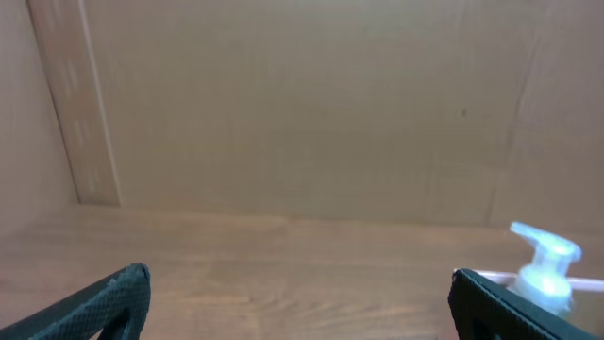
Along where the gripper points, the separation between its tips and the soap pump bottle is 14.1 cm.
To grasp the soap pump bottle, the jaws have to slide right.
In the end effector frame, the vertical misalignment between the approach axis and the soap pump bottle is 15.2 cm down.
